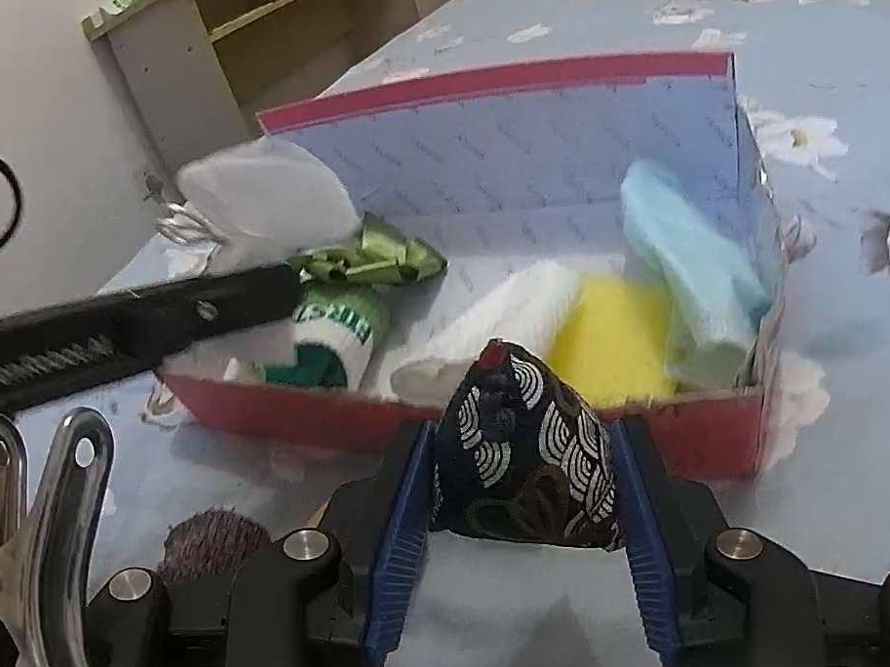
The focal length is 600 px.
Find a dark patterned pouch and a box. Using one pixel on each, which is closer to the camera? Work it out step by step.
Dark patterned pouch: pixel (526, 452), depth ≈ 10.5 cm
Box: pixel (509, 92), depth ≈ 29.3 cm
Depths: 10.5 < 29.3
Closer: dark patterned pouch
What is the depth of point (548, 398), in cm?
11.1
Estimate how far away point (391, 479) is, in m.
0.094
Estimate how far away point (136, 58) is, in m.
1.226
